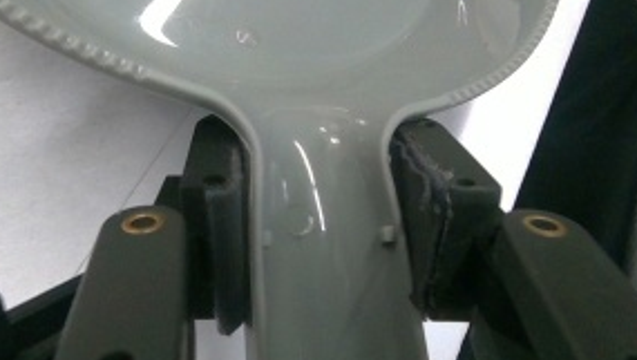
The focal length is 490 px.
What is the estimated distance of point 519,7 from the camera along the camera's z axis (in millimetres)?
133

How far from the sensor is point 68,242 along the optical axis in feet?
0.366

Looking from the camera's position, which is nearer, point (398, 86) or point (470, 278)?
point (470, 278)

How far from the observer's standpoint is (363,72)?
4.77 inches

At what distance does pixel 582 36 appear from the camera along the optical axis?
0.338 meters

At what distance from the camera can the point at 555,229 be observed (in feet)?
0.262

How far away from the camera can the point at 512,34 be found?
0.127 meters

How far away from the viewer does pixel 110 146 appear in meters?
0.122

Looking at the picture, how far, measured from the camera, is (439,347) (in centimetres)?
14.1

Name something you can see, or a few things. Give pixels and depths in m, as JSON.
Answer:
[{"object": "grey dustpan handle", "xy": [329, 298], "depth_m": 0.081}]

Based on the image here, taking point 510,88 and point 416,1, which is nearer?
point 416,1

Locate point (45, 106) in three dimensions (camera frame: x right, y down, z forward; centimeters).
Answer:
(-7.0, -1.9, 11.9)

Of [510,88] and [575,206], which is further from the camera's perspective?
[575,206]

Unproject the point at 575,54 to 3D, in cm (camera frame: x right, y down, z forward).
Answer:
(16.7, -8.1, 33.0)

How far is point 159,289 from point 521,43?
0.349 ft

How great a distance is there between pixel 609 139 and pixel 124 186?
28.2 centimetres

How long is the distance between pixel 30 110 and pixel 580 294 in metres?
0.123
